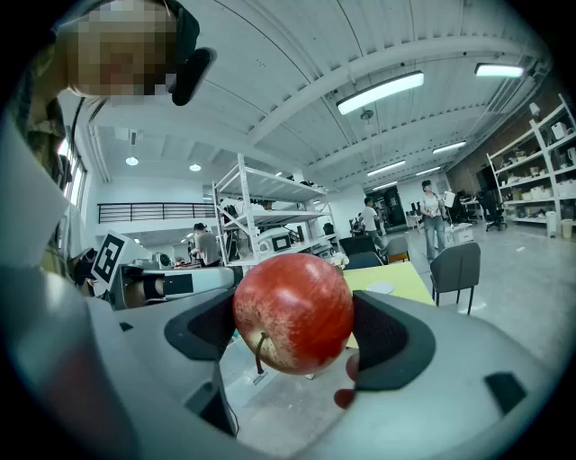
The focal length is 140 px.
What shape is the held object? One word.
Round
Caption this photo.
A gripper holds a piece of fruit in a large, bright workshop with people in the background.
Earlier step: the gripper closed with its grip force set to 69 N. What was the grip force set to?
69 N
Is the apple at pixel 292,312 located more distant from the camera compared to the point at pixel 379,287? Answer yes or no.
no
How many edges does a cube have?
A cube has twelve edges.
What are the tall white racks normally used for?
Storing things on shelves
